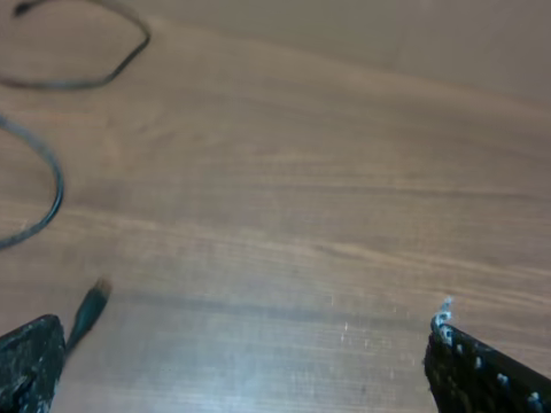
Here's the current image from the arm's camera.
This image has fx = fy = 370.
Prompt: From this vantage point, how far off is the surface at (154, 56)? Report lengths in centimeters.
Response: 47.9

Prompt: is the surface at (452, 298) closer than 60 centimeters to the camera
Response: Yep

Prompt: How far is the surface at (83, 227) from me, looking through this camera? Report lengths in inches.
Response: 11.7

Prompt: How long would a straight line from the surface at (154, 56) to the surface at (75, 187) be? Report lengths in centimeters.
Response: 24.2

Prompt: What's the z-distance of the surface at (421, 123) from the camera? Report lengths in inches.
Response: 22.0

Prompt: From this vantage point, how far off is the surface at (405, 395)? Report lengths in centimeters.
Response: 29.0

